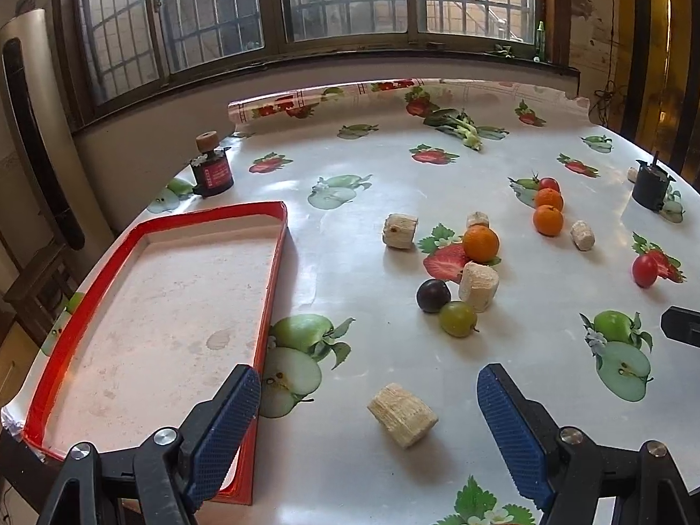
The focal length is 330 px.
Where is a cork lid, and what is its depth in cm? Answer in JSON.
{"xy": [206, 141], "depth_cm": 40.4}
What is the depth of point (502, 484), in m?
0.15
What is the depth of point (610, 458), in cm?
6.0
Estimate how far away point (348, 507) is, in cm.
15.3
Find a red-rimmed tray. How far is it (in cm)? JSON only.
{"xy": [129, 367], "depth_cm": 21.7}
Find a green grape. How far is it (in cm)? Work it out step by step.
Location: (457, 318)
Edges: (439, 319), (477, 319)
Apparent size = 477 - 439 = 38 px
True size ~ 2.8 cm
Distance from the camera = focal length * true size / apparent size = 330 * 2.8 / 38 = 24.3 cm
